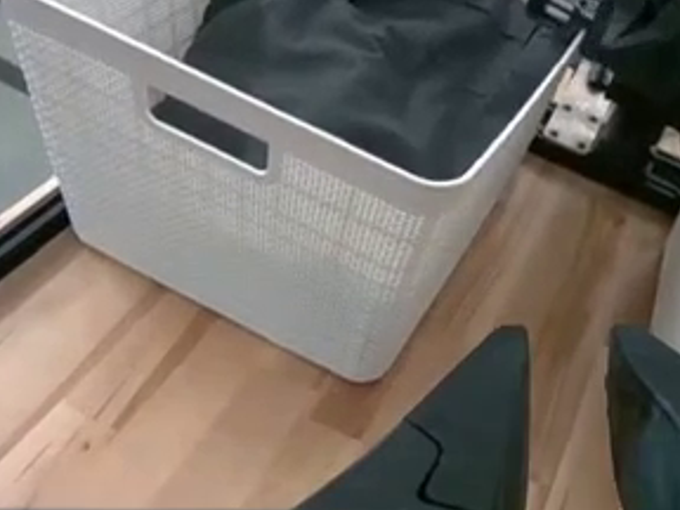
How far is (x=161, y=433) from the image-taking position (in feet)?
1.722

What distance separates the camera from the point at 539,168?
0.755m

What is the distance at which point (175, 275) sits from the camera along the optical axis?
578 mm

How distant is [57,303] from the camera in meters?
0.585

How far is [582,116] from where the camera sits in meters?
0.786

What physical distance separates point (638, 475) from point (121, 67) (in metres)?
0.414

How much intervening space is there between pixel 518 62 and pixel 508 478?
53.5cm

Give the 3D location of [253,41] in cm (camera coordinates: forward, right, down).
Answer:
(57.2, -5.9, -15.4)

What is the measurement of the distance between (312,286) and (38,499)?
19.7 centimetres

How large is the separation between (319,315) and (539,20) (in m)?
0.268

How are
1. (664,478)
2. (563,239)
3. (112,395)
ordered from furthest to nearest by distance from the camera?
1. (563,239)
2. (112,395)
3. (664,478)

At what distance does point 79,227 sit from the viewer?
23.53 inches

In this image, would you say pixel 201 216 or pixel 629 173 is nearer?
pixel 201 216

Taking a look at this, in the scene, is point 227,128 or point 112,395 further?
point 112,395

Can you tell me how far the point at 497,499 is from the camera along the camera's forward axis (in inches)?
2.36

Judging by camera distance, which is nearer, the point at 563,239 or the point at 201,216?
the point at 201,216

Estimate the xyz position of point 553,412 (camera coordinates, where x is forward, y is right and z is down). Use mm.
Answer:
(560, 161, 119)

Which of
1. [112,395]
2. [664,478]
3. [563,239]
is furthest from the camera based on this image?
[563,239]

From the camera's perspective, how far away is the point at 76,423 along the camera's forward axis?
20.70 inches

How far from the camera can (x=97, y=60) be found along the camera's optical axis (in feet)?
1.489

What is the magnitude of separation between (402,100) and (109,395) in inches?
10.91

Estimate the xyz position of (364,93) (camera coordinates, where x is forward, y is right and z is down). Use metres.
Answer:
(0.540, 0.019, -0.113)

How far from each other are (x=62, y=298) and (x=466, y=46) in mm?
342
